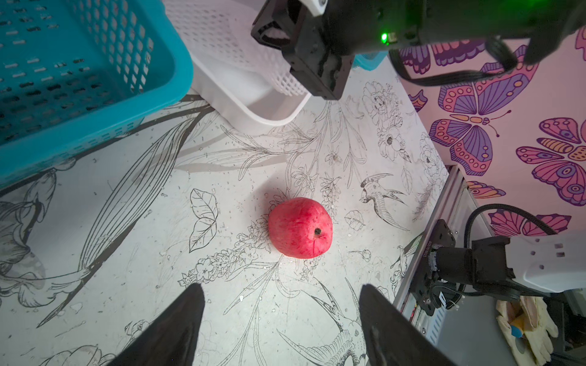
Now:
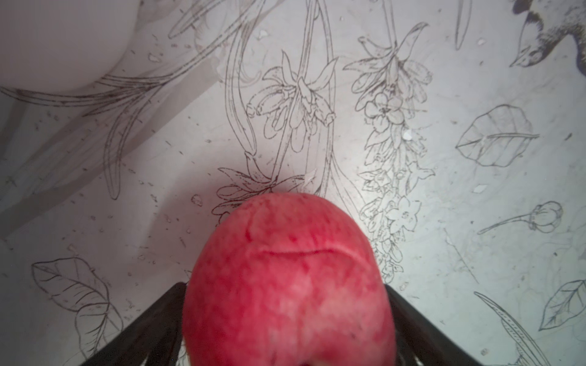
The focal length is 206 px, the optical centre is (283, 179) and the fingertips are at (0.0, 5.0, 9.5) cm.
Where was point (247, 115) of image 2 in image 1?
[290, 176]
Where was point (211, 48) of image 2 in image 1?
[287, 152]
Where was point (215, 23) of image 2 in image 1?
[290, 147]
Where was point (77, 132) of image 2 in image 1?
[238, 152]
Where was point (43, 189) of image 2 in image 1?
[216, 163]
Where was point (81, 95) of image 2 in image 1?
[245, 143]
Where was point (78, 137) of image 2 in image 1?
[237, 154]
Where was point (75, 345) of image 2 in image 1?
[188, 236]
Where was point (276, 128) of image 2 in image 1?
[297, 184]
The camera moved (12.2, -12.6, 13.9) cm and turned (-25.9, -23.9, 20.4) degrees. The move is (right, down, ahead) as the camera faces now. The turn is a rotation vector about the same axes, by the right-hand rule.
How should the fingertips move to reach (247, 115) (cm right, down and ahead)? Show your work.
Same point in image 1: (290, 176)
Lens distortion: small
With the camera's turn undone = (290, 176) rotated by (25.9, 23.9, -20.4) degrees = (368, 48)
Parallax in x = 368 − 247 = 121 px
Pixels from centre = 368 − 283 = 85 px
Depth = (focal length × move right − pixels from centre × move ahead) / parallax = (206 × 12.2 − 85 × 13.9) / 121 = (2513.2 − 1181.5) / 121 = 1331.7 / 121 = 11.0 cm
Right of the camera ≈ -1.9 cm
Down from the camera ≈ -3.2 cm
From the fingertips = (right, down, depth) − fingertips = (-1.9, -3.2, 11.0) − (0.0, 5.0, 9.5) = (-1.9, -8.2, 1.5) cm
Between the fingers? no
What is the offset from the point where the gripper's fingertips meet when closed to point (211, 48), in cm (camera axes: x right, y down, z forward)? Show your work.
Same point in image 1: (287, 152)
Lens distortion: small
With the camera's turn undone = (287, 152) rotated by (25.9, 23.9, -20.4) degrees = (355, 17)
Parallax in x = 355 − 211 = 144 px
Pixels from centre = 355 − 283 = 72 px
Depth = (focal length × move right − pixels from centre × move ahead) / parallax = (206 × 12.2 − 72 × 13.9) / 144 = (2513.2 − 1000.8) / 144 = 1512.4 / 144 = 10.5 cm
Right of the camera ≈ -3.6 cm
Down from the camera ≈ -6.3 cm
From the fingertips = (right, down, depth) − fingertips = (-3.6, -6.3, 10.5) − (0.0, 5.0, 9.5) = (-3.6, -11.3, 1.0) cm
Between the fingers? no
